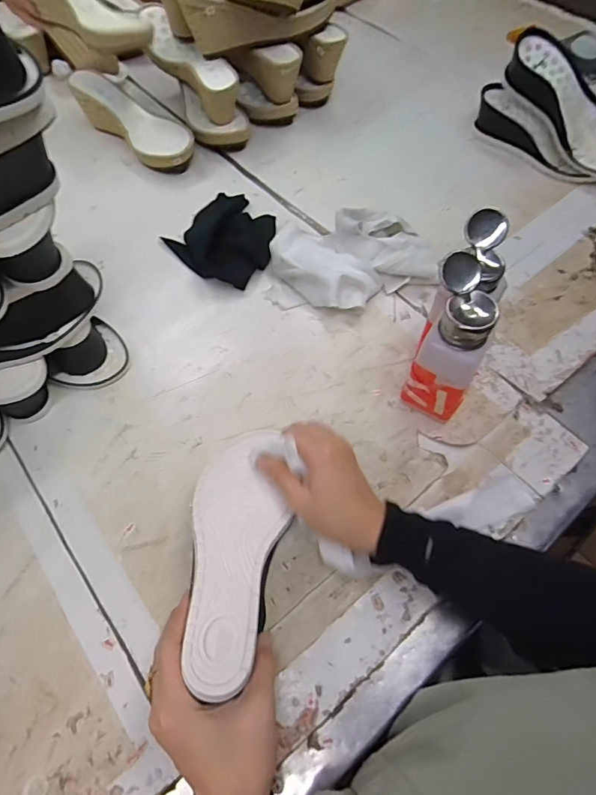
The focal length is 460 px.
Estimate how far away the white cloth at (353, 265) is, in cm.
53.8
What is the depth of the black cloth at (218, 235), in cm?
57.8
